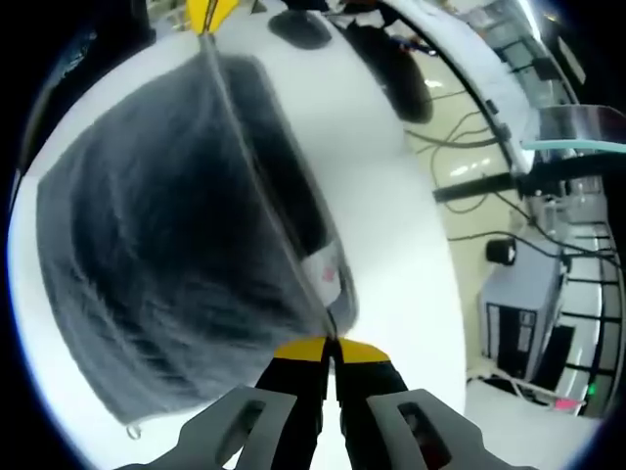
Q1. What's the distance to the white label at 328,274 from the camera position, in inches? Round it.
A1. Around 7 in.

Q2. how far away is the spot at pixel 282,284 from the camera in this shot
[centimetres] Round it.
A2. Around 16 cm.

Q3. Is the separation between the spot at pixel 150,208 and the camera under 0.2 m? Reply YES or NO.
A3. YES.

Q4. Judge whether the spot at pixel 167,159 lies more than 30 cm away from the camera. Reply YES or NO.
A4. NO.

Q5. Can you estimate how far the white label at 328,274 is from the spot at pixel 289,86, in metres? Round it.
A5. Around 0.20 m.

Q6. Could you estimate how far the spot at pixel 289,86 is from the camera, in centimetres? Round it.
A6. Around 17 cm.

